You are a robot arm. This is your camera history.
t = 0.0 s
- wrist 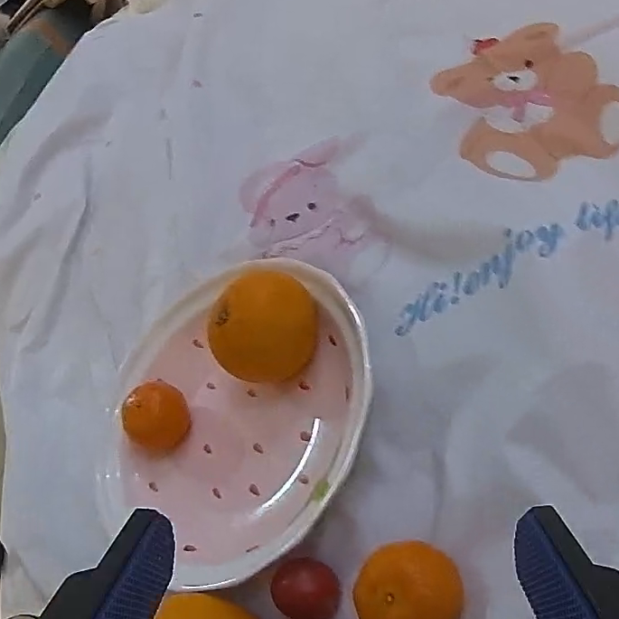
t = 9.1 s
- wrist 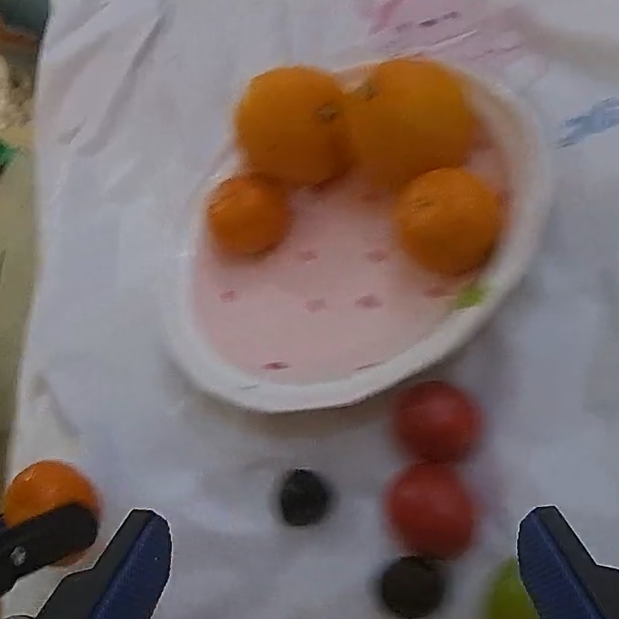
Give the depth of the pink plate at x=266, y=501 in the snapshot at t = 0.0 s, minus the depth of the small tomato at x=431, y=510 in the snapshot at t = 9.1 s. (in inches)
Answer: 4.1in
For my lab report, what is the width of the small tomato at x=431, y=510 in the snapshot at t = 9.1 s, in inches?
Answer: approximately 1.1in
